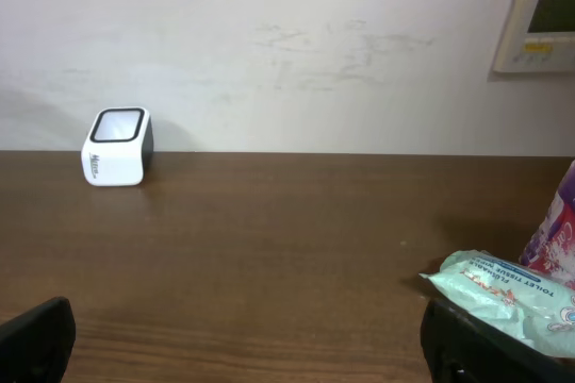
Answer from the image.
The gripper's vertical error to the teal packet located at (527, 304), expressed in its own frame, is 0.126 m down.
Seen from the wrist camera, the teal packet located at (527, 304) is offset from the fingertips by 0.226 m right.
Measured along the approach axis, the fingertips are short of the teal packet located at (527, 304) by 0.141 m.
